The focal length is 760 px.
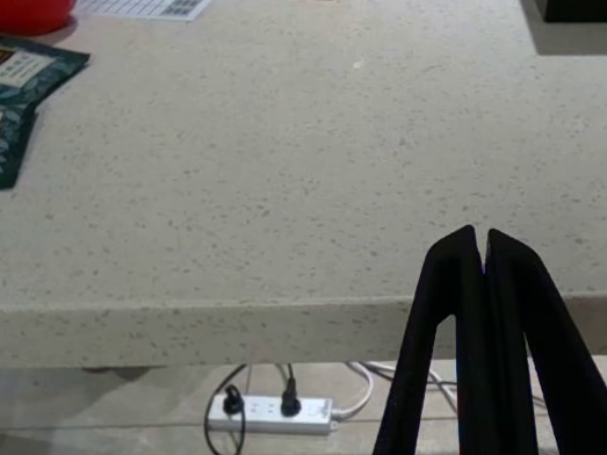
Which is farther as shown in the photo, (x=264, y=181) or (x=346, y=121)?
(x=346, y=121)

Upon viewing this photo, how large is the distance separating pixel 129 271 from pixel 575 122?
0.262 meters

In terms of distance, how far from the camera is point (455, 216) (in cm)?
37.4

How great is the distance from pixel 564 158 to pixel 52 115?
0.992ft

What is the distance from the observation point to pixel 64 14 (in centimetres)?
58.0

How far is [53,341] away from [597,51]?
384 mm

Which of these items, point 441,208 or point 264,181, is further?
point 264,181

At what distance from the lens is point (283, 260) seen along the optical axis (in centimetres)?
35.8

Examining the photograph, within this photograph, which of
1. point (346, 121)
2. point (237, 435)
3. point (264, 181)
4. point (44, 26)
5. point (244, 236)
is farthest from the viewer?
point (237, 435)

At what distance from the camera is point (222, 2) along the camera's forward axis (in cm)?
61.3

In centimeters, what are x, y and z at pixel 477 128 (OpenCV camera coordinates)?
(10.1, -5.7, 43.9)

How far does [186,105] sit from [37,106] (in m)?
0.090

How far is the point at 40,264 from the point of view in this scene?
37.2 cm

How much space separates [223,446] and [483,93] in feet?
3.205

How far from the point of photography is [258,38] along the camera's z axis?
555 millimetres

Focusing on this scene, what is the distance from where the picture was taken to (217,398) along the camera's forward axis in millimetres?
1357

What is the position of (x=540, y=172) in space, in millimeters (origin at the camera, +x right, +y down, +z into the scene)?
(126, -29, 398)

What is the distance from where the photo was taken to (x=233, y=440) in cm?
130.7

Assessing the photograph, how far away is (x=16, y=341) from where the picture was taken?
360 millimetres

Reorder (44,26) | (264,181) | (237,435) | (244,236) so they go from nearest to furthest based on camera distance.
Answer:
(244,236) < (264,181) < (44,26) < (237,435)

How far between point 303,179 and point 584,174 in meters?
0.149

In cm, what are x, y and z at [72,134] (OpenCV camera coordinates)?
(-13.2, -5.2, 46.6)

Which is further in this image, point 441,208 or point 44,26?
point 44,26
